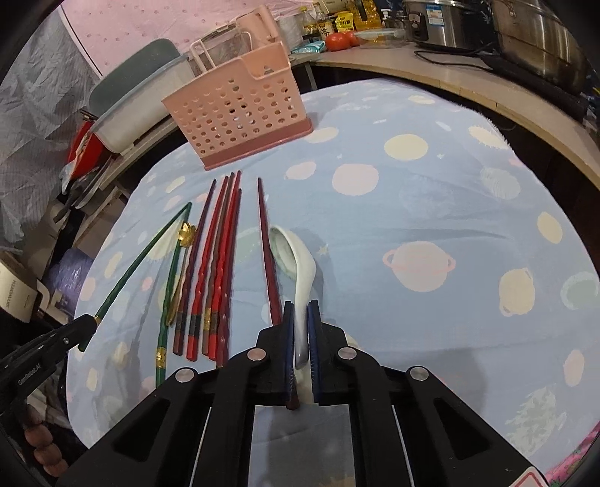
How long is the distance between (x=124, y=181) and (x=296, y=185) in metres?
0.704

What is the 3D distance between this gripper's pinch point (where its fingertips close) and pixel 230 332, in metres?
0.070

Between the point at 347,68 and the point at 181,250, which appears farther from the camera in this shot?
the point at 347,68

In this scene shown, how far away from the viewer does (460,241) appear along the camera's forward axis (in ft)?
0.481

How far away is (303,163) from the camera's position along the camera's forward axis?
0.856 feet

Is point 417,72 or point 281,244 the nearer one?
point 281,244

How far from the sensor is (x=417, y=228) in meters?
0.166

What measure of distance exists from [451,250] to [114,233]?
53.5cm

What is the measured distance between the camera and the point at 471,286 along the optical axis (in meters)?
0.126

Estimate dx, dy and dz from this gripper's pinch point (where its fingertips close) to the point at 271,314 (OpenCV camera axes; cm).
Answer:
(-2.3, 0.8, 3.2)

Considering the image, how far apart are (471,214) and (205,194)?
313 millimetres

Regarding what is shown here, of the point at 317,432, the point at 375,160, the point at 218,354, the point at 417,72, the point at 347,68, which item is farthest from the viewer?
the point at 347,68

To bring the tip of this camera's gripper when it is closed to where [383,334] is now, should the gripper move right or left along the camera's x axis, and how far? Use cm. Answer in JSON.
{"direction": "right", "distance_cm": 4.9}

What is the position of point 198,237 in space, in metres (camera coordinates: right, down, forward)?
(-0.115, -0.017, 0.241)

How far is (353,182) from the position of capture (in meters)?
0.216

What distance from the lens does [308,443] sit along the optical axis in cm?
10.3

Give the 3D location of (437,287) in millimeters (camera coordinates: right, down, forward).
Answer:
(90, 24, 135)

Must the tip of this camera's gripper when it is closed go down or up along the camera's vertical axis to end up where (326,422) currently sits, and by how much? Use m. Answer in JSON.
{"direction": "down", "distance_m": 0.063}

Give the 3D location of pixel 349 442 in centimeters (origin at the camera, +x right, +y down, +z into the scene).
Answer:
(2.7, 10.8, 9.7)

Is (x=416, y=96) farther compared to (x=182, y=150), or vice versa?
(x=182, y=150)

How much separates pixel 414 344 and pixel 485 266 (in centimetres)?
7.9

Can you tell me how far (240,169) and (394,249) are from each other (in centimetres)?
23.5

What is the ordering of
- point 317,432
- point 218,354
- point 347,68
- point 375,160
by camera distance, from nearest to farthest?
point 317,432 < point 218,354 < point 375,160 < point 347,68

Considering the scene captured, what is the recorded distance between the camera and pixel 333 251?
0.178 m

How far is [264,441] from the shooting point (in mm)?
109

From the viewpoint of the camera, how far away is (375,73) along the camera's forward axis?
0.406 meters

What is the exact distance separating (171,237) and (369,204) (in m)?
0.238
